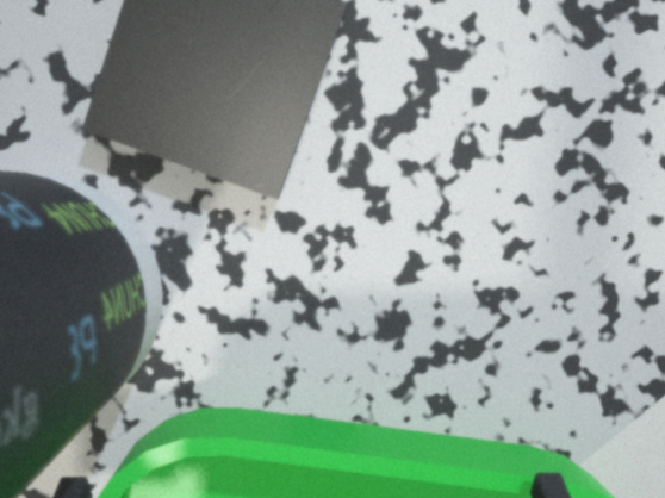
Prompt: Judge whether the point at (623,33) lies more than 310 millimetres away from the camera. Answer yes or no.
Response: No.

Prompt: Checking: how far is the tile located at (215,68) from my camera right now?
Response: 132 millimetres.

Prompt: How far from the camera would you say the point at (604,307) is?
Response: 149 millimetres.

Prompt: How far off is the point at (217,273) from whoever took this picture?
Response: 144 millimetres.

